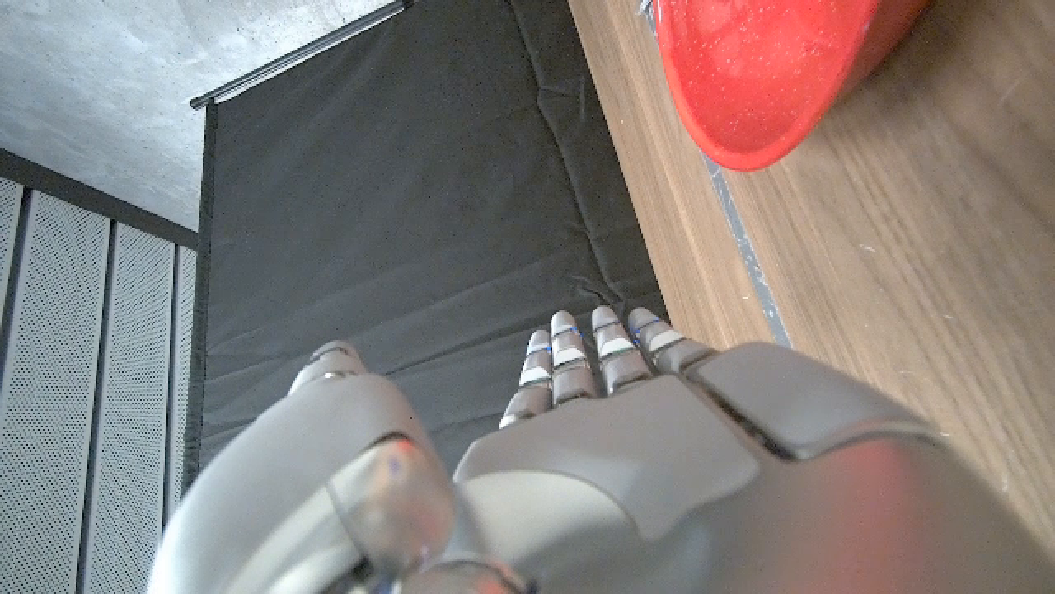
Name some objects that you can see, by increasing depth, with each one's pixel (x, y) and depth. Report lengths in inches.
- red plastic bowl: [749, 80]; 7.7 in
- black fabric curtain: [424, 190]; 27.5 in

